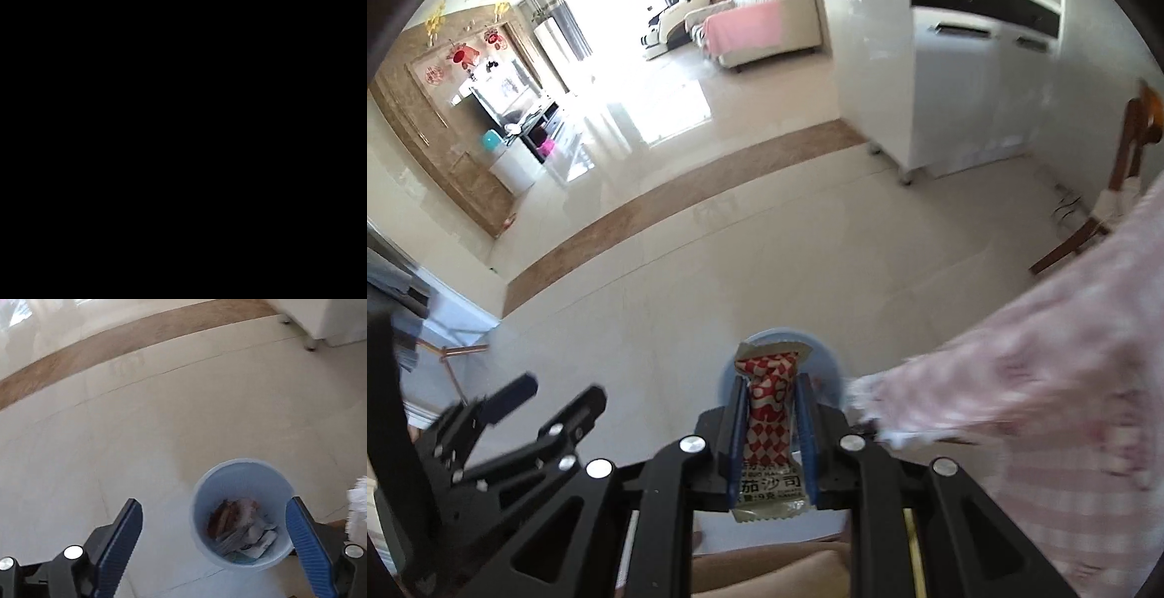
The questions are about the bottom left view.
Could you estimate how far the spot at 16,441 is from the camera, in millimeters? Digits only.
959

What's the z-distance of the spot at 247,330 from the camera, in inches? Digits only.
44.2

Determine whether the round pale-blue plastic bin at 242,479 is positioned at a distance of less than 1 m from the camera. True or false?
true

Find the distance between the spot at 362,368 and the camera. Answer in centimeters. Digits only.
95.8

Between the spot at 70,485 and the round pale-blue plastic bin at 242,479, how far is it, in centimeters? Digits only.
60.0

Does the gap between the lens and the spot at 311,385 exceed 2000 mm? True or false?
false

